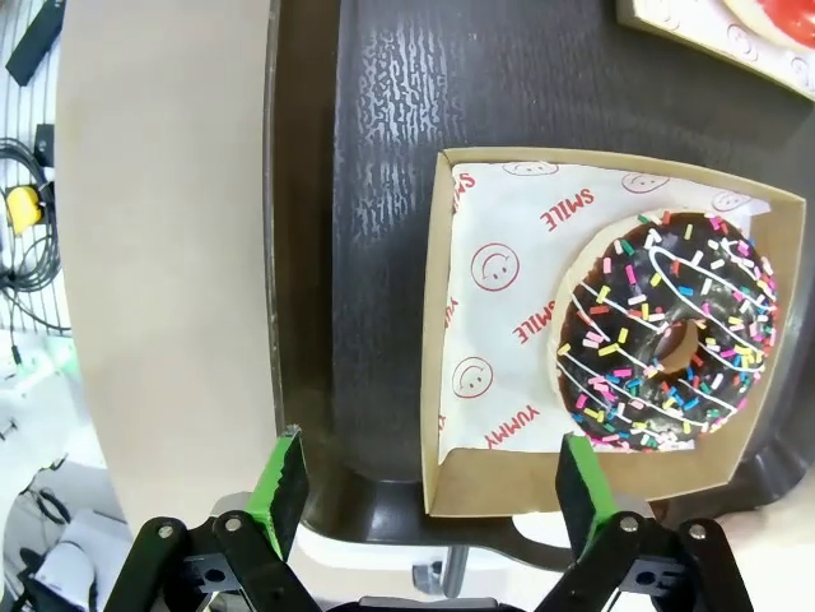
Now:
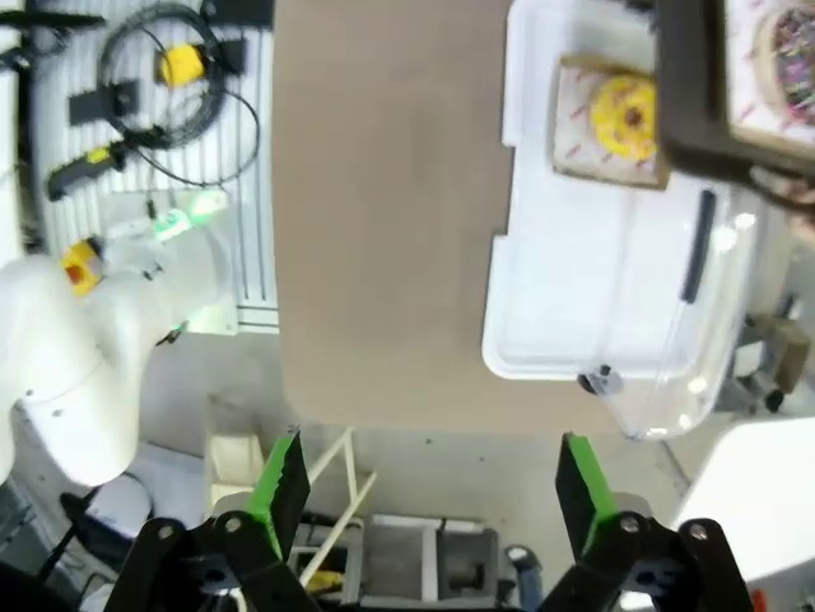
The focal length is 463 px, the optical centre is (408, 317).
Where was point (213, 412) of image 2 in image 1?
hidden
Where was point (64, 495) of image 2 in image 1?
[23, 550]
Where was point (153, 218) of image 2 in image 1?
[19, 363]
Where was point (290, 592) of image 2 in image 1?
on the gripper
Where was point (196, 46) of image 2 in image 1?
[30, 188]
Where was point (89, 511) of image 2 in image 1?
[37, 576]
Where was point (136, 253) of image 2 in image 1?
[0, 403]
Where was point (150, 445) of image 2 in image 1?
[94, 513]
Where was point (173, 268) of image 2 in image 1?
[28, 423]
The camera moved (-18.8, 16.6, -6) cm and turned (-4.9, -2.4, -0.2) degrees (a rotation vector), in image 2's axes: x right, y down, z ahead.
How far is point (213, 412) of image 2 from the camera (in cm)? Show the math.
Match in image 1: hidden, so can't triangulate
Depth ≈ 170.1 cm
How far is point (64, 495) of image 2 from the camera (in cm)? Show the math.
Match in image 1: (23, 550)
Lens distortion: too large to triangulate
Depth ≈ 207.7 cm
